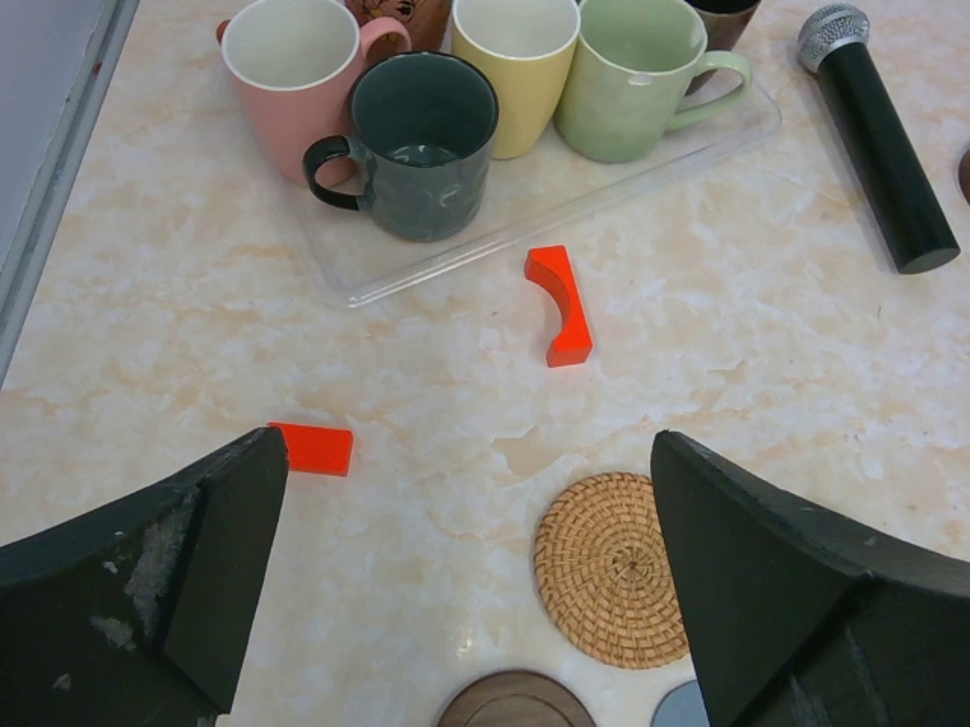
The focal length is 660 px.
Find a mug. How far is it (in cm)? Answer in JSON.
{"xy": [423, 102], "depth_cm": 43.1}
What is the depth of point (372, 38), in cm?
40.5
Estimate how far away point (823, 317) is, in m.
0.446
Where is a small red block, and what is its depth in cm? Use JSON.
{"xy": [322, 446], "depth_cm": 38.1}
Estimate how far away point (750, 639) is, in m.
0.096
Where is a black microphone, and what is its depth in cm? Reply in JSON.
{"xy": [834, 56], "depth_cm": 50.7}
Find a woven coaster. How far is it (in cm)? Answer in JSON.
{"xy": [602, 574], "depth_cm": 36.6}
